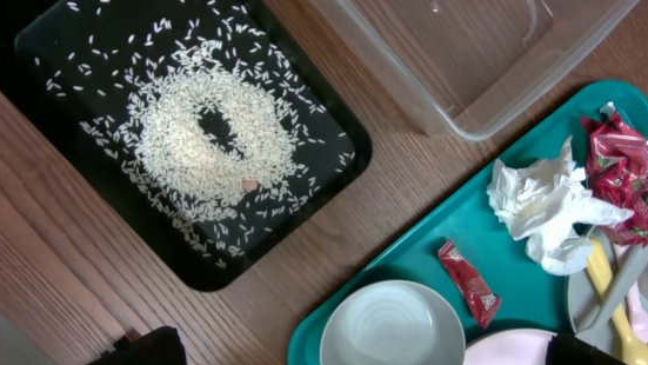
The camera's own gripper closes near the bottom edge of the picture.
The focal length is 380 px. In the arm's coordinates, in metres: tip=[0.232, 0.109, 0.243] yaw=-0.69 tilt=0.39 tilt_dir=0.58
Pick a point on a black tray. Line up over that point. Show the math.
Black tray: pixel (328, 159)
Going straight down, the gripper lands at: (329, 226)
Offset right in the picture ≈ -0.001 m
Offset up in the picture ≈ 0.060 m
Picture right, in the arm's axes = (cos(yaw), sin(yaw)) = (cos(-0.69), sin(-0.69)) = (0.771, -0.637)
Picture up, in the arm's axes = (-sin(yaw), cos(yaw)) = (0.637, 0.771)
Move = offset right × picture right + offset up × picture up = -0.001 × (0.771, -0.637) + 0.060 × (0.637, 0.771) = (0.037, 0.047) m
New position = tip + move = (0.232, 0.109) + (0.037, 0.047) = (0.269, 0.156) m
Distance to move = √(0.037² + 0.047²) = 0.060 m
Lined up to begin with (within 0.02 m)? 0.060 ≥ 0.02, so no
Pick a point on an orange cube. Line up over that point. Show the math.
Orange cube: pixel (247, 184)
Going straight down, the gripper lands at: (329, 226)
Offset right in the picture ≈ -0.070 m
Offset up in the picture ≈ 0.037 m
Picture right, in the arm's axes = (cos(yaw), sin(yaw)) = (cos(-0.69), sin(-0.69)) = (0.771, -0.637)
Picture up, in the arm's axes = (-sin(yaw), cos(yaw)) = (0.637, 0.771)
Move = offset right × picture right + offset up × picture up = -0.070 × (0.771, -0.637) + 0.037 × (0.637, 0.771) = (-0.030, 0.073) m
New position = tip + move = (0.232, 0.109) + (-0.030, 0.073) = (0.202, 0.182) m
Distance to move = √((-0.030)² + 0.073²) = 0.079 m
Lined up to begin with (within 0.02 m)? 0.079 ≥ 0.02, so no
